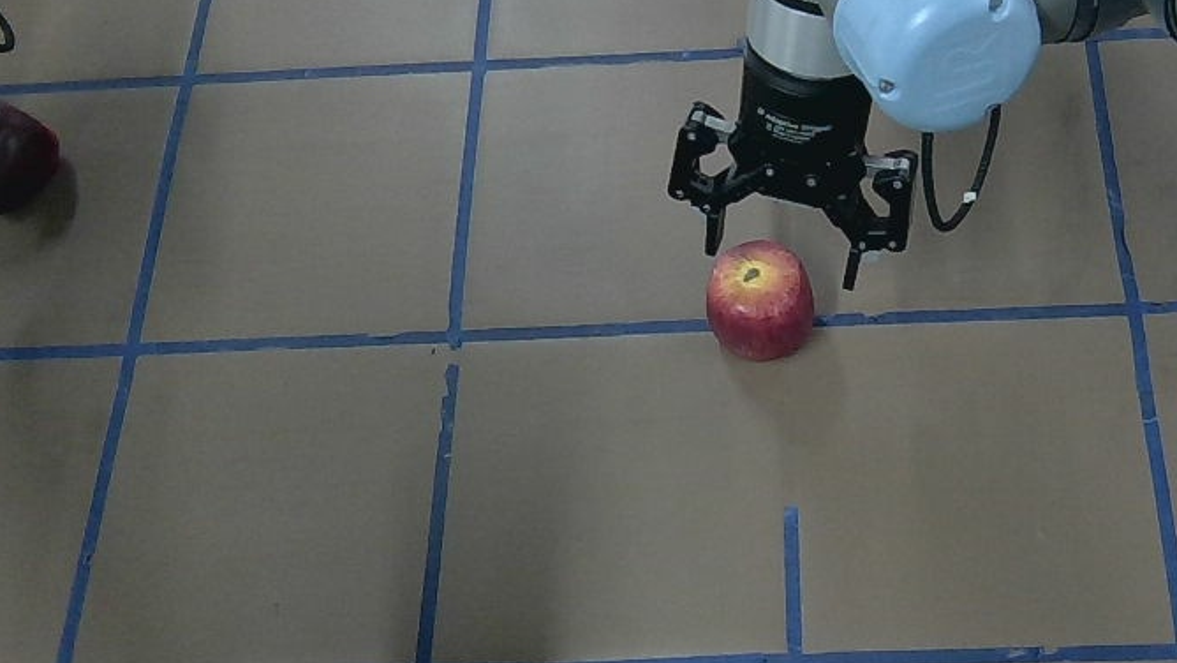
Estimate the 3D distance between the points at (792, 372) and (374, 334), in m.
0.308
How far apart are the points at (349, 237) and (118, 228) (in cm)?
18.2
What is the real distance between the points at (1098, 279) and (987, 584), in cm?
24.0
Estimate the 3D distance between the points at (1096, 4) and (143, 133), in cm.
78.9
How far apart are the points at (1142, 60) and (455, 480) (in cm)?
60.6
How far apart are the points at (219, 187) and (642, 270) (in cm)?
34.3
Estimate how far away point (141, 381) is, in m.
0.897
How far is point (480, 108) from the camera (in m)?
0.983
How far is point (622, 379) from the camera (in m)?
0.871
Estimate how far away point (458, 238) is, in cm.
93.2
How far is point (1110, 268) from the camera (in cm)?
89.1
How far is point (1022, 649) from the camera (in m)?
0.780
